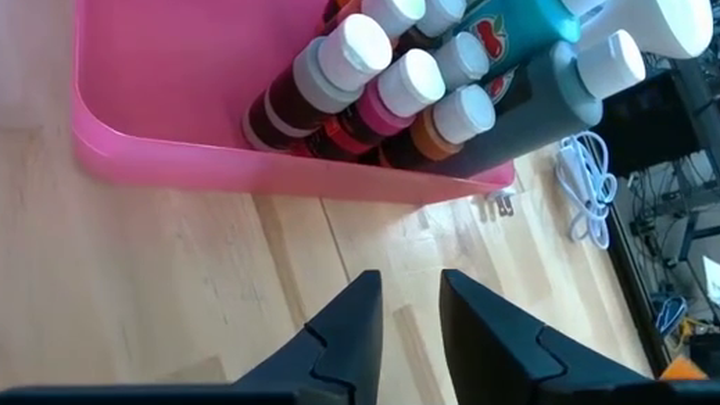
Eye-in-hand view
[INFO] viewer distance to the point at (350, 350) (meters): 0.066
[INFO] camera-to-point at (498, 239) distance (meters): 0.384
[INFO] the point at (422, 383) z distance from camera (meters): 0.289
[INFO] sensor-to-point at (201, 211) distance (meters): 0.236
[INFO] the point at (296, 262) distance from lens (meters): 0.260
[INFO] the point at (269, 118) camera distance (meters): 0.238
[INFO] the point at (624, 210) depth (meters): 2.677
